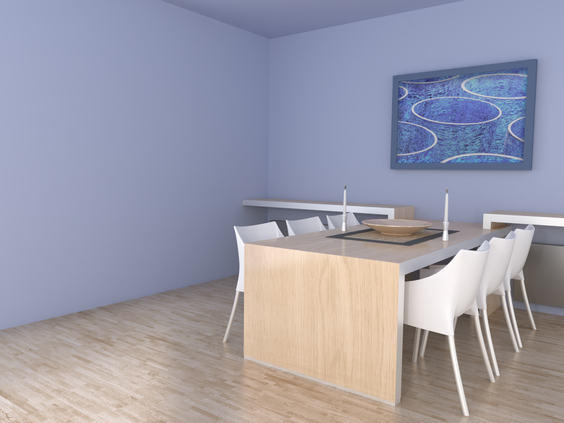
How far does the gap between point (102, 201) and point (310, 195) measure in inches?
90.3

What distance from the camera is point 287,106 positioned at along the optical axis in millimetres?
5595

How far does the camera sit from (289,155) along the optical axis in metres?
5.61

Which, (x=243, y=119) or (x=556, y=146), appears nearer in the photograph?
(x=556, y=146)

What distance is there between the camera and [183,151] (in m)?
4.75

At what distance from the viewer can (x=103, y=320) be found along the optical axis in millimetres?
3745

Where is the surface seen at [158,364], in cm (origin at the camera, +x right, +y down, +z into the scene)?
(-74, 91, 291)

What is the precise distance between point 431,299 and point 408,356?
81 centimetres

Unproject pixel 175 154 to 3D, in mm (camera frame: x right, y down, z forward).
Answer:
(-1017, -547, 4684)

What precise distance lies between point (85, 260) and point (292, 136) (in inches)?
104

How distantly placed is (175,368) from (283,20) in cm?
363

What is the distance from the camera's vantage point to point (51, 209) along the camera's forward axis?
3.74m

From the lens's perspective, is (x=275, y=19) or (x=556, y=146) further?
(x=275, y=19)

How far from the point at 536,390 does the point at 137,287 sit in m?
3.23

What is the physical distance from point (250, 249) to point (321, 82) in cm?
293

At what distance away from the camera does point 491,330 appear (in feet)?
11.9

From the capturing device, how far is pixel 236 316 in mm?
3882

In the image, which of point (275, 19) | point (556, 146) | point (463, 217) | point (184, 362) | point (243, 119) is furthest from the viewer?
point (243, 119)

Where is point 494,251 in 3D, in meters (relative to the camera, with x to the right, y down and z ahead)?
(1.24, 0.24, 2.84)

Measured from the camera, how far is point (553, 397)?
2.54 metres

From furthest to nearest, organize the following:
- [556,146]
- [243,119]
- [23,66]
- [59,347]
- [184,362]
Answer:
[243,119] → [556,146] → [23,66] → [59,347] → [184,362]

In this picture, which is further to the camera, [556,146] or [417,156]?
[417,156]

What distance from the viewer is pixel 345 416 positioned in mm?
2320
